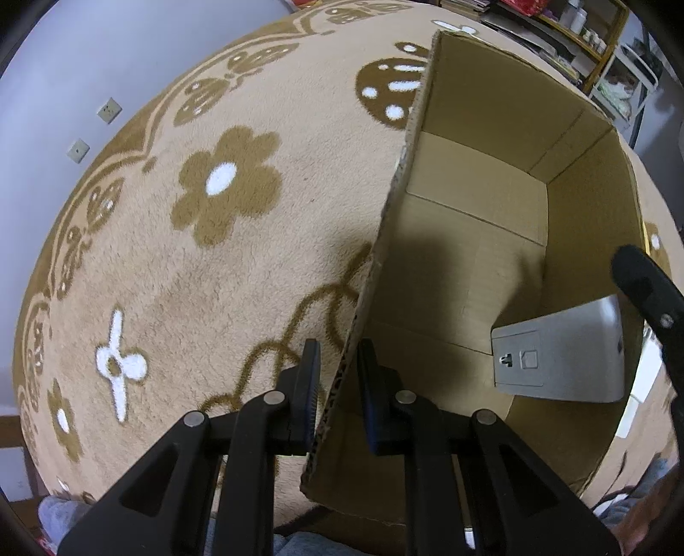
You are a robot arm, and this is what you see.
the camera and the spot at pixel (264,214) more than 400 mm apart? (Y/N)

N

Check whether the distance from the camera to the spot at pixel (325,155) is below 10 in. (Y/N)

Y

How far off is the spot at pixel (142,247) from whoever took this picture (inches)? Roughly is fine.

Close to 8 in.

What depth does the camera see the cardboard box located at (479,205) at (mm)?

183 mm, roughly.

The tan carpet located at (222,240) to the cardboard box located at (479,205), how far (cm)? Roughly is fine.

Looks like 21 cm.

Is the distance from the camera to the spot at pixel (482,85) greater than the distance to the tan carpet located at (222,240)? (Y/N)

N

